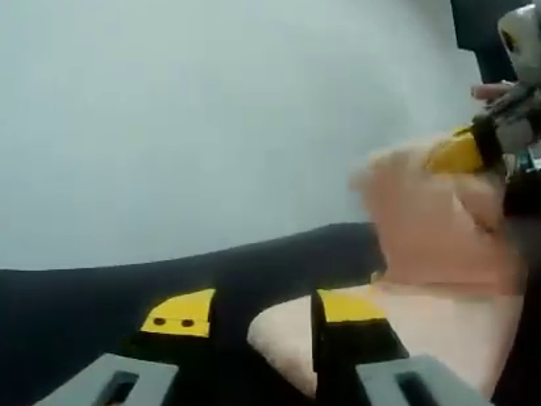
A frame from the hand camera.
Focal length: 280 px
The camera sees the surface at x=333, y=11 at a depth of 98.1 centimetres.
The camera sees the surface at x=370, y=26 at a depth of 113.4 centimetres.
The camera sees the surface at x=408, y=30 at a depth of 138.7 centimetres.
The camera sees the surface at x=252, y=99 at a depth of 74.9 centimetres.
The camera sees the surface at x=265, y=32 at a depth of 77.6 centimetres.
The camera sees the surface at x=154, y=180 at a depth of 59.5 centimetres.
